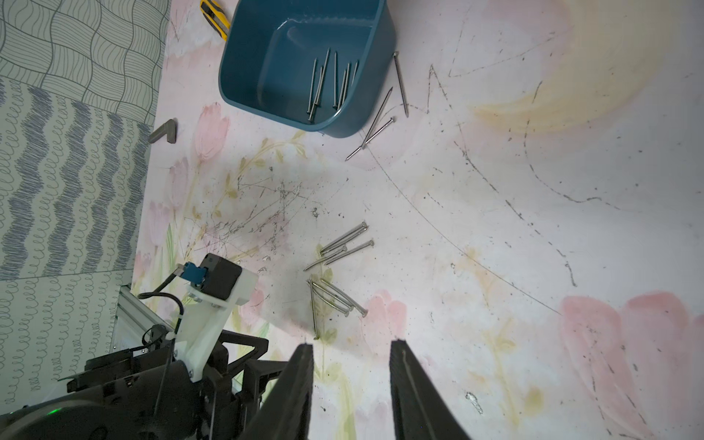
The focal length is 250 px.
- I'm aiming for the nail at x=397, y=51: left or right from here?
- right
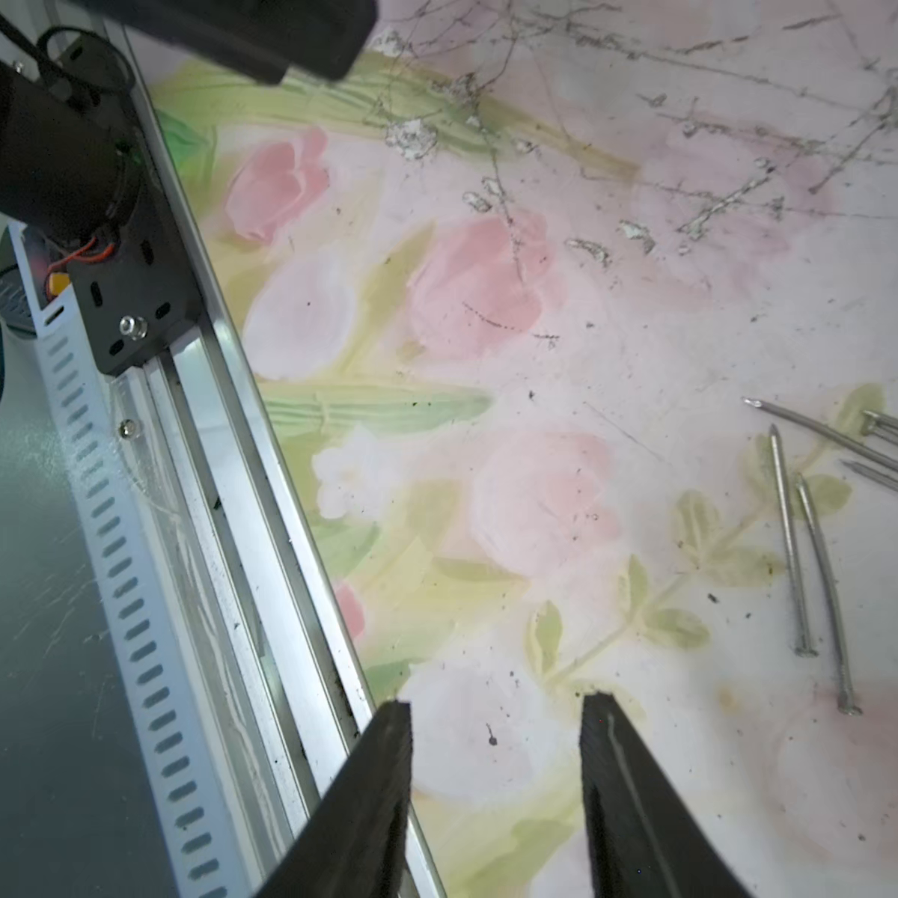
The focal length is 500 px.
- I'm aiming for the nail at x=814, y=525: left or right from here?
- right
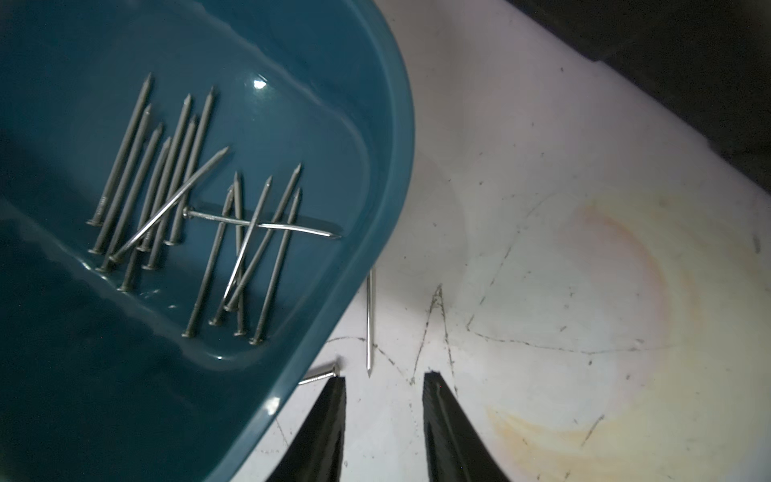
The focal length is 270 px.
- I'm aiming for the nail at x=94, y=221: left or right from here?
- left
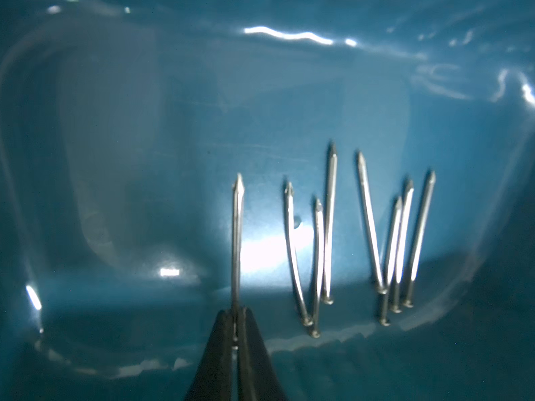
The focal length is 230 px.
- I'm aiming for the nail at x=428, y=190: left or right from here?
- right
